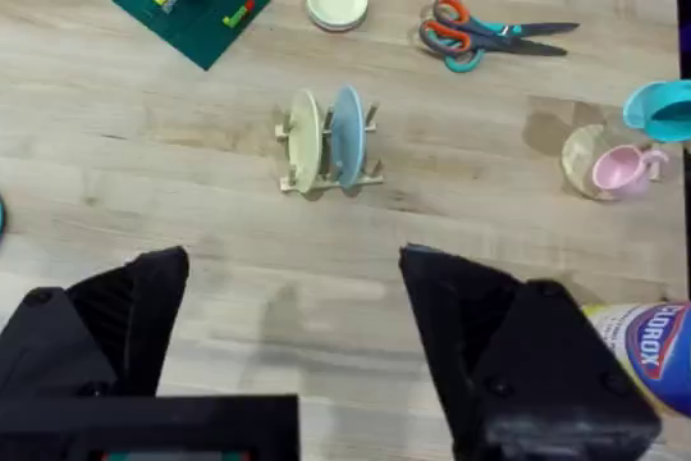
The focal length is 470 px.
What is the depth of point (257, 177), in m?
0.581
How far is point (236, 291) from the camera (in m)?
0.553
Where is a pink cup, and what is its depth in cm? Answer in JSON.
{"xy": [622, 170], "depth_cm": 55.1}
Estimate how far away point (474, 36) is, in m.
0.605
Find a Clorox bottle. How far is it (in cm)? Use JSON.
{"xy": [645, 331], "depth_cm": 43.1}
